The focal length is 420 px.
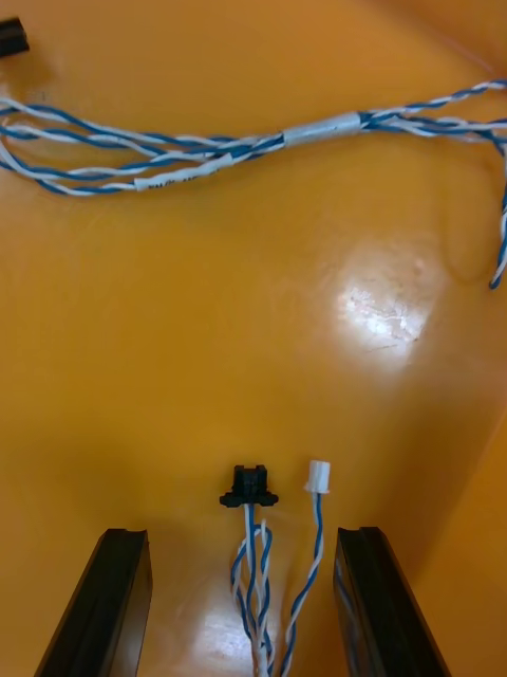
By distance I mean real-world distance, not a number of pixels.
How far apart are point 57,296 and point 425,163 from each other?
0.328 feet

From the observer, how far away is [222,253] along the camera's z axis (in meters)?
0.10

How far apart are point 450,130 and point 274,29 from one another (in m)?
0.05

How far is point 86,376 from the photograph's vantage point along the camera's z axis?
0.10 m

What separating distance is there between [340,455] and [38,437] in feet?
0.26

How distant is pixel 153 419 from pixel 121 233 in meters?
0.05

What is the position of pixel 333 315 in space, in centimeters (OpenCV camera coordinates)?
(2.4, -0.6, 11.1)

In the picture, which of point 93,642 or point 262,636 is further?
point 262,636

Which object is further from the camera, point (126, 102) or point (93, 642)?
point (126, 102)

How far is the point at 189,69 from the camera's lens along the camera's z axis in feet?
0.32

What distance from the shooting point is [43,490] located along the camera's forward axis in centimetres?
10.4

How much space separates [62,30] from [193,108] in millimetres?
32

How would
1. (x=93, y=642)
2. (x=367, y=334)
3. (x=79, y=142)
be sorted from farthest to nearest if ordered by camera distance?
1. (x=367, y=334)
2. (x=79, y=142)
3. (x=93, y=642)

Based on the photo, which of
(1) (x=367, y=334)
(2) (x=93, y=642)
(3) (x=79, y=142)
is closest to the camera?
(2) (x=93, y=642)

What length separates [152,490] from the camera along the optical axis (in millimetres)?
109

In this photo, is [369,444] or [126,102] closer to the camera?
[126,102]

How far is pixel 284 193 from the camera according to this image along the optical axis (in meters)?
0.10

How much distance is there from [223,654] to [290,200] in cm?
12.8

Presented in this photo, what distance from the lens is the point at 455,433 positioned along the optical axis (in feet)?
0.40

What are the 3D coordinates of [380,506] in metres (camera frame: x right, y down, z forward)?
(0.040, 0.049, 0.122)

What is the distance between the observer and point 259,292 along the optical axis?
10.7 cm

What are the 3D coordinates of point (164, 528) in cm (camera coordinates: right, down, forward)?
(-2.1, 5.1, 11.1)

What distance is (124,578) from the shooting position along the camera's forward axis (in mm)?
84
